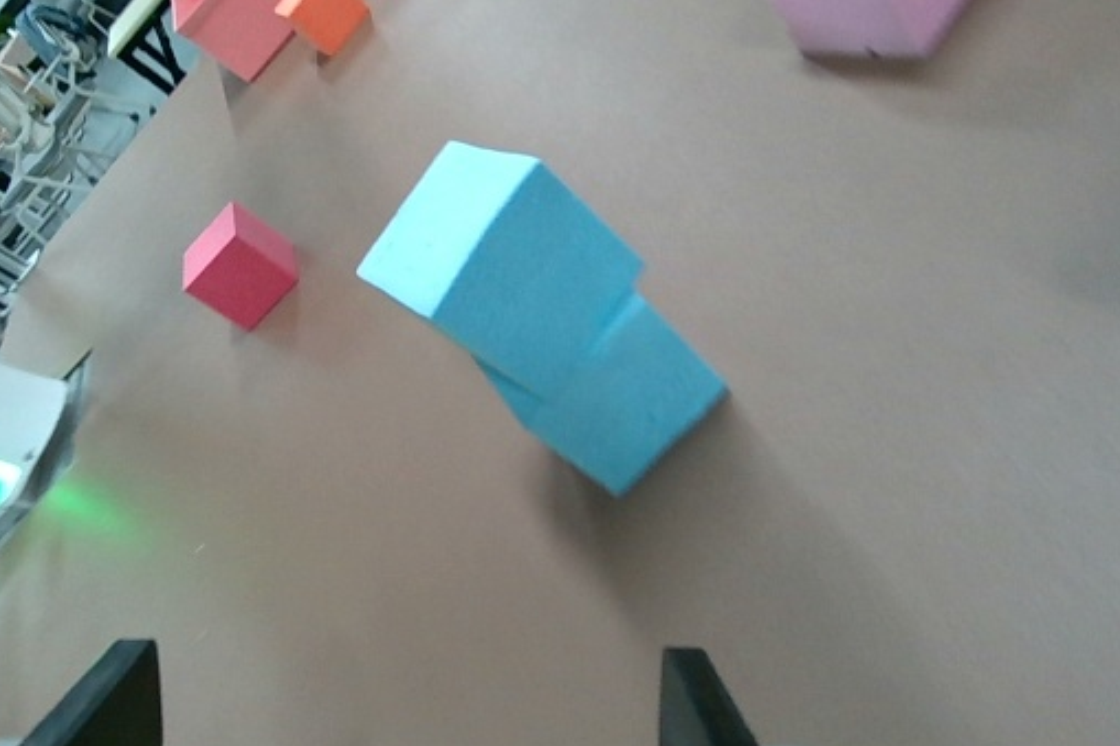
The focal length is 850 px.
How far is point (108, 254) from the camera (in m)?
1.094
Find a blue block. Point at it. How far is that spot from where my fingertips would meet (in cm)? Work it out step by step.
Where the fingertips would meet: pixel (418, 663), depth ≈ 16.4 cm
Blue block: pixel (491, 251), depth ≈ 26.4 cm
Ahead = object depth − fingertip depth = 26.4 − 16.4 = 10.0 cm
Right of the fingertips ≈ 1.6 cm
Down from the fingertips ≈ -9.1 cm
Total distance = √(ahead² + right² + down²) = √(10.0² + 1.6² + (-9.1)²) = 13.6 cm
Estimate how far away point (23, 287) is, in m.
1.385
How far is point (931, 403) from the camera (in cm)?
26.5
